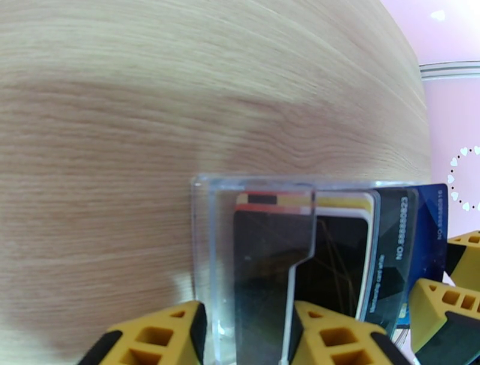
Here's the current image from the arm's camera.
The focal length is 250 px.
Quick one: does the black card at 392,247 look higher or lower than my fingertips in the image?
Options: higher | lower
higher
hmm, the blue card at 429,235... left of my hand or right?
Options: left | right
right
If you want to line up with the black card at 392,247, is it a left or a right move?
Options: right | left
right
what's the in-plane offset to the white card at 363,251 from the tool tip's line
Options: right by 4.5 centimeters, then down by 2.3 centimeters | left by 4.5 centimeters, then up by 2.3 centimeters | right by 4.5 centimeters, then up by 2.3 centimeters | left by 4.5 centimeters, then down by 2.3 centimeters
right by 4.5 centimeters, then up by 2.3 centimeters
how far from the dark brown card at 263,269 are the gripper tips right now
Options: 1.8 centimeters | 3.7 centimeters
1.8 centimeters
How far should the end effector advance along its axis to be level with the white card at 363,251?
0.7 centimeters
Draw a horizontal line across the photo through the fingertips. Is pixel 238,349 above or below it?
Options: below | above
below
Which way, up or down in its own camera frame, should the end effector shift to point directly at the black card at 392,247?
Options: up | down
up
